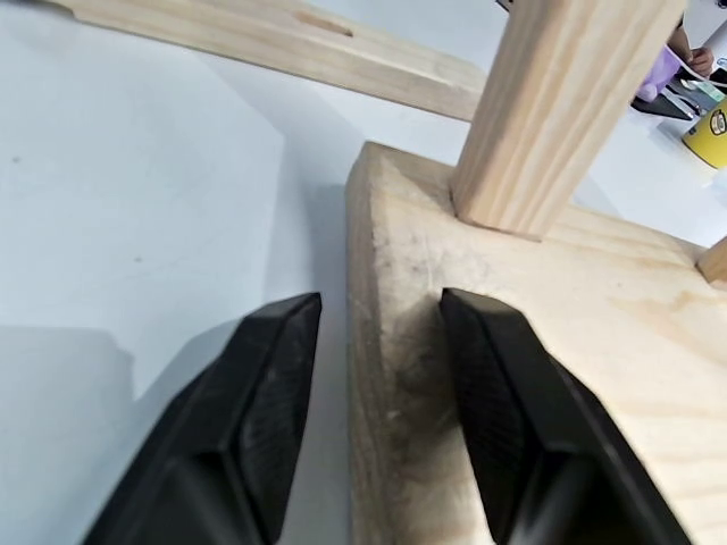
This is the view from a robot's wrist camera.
Point (82, 396) is at a depth of 82 mm.
The distance from the camera to point (537, 61) is 96 mm.
The distance between the lens and point (93, 508) is 72 mm.
From the lens, point (469, 152) is about 123 mm away.
Depth comparison of point (383, 190) and point (335, 405): the farther is point (383, 190).
The vector from point (475, 312) to point (335, 405) has a length of 51 mm.
Relative to the camera, point (475, 312) sits at a depth of 74 mm.
